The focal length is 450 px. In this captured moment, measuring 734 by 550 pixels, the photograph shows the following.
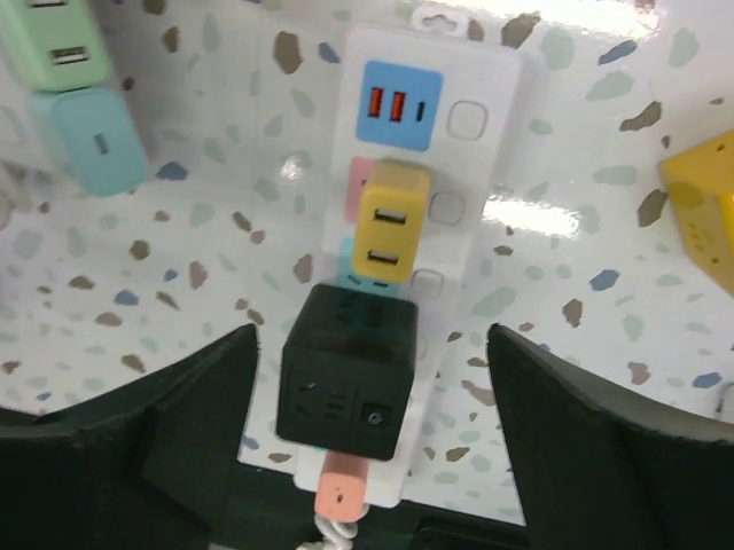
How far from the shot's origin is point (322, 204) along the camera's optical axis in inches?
10.13

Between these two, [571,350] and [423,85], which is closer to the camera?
[423,85]

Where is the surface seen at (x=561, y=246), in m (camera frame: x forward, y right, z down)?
(0.251, 0.103, -0.020)

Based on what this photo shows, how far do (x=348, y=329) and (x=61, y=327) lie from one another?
0.807ft

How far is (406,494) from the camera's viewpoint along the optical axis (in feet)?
1.183

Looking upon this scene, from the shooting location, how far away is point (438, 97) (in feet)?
0.643

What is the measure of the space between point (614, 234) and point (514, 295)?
63mm

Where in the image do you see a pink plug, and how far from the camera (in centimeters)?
[341,496], 26.3 centimeters

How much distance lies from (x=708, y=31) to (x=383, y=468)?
298 mm

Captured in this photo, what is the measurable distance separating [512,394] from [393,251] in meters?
0.079

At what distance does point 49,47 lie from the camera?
160mm

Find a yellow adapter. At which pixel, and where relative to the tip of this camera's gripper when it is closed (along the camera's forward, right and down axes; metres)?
(389, 224), offset (0.027, 0.007, -0.040)

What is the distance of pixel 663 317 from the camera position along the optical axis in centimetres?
26.2

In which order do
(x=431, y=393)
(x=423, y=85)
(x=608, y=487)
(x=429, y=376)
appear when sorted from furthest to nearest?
(x=431, y=393) → (x=429, y=376) → (x=423, y=85) → (x=608, y=487)

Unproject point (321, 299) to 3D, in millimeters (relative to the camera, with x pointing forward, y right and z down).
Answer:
(230, -28, 9)

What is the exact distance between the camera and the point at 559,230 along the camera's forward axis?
247 millimetres

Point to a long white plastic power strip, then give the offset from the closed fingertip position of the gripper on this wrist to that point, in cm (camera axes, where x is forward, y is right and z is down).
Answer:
[482, 69], offset (4.1, 4.7, -10.8)

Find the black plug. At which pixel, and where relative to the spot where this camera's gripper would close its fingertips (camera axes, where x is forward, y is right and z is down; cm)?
(350, 356), offset (4.5, -1.0, 1.4)

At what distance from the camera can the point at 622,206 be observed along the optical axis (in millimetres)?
236

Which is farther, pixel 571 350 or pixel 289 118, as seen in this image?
pixel 571 350

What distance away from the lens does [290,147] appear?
24.4 centimetres
